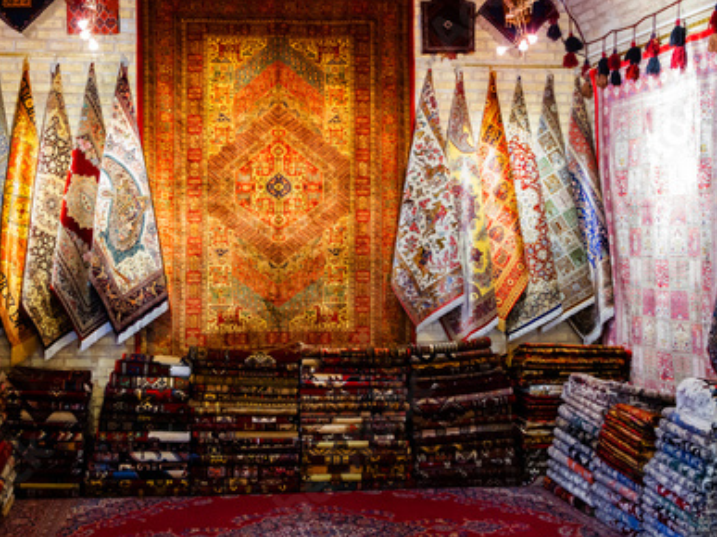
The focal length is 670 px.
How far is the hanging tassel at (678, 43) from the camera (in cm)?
403.5
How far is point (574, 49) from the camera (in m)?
4.79
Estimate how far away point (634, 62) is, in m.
4.39
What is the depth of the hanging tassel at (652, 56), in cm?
425.8
